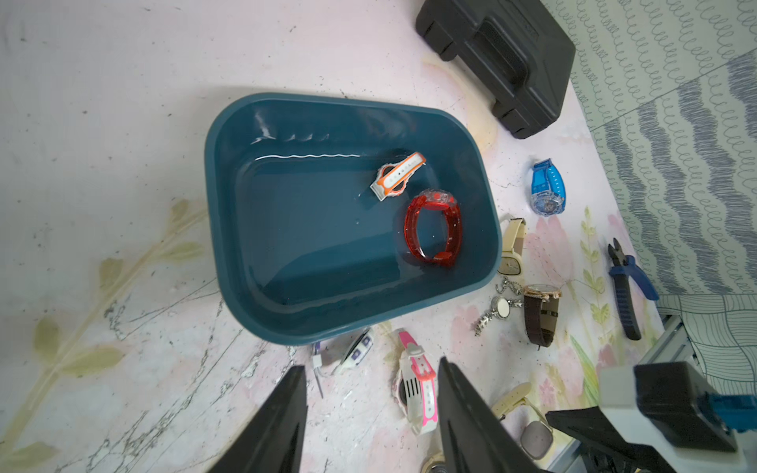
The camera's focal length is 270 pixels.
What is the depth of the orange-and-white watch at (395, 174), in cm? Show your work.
True span ≈ 5.5 cm
Edge pixels: (378, 198), (411, 154)
Span in the image = √((411 − 378)² + (198 − 154)²) = 55 px
Distance from the camera = focal length × true span ÷ span in the image = 270 × 5.5 ÷ 55 = 27.0 cm
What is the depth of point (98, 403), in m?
0.167
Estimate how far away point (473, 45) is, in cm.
34.3
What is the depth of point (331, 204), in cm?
25.8
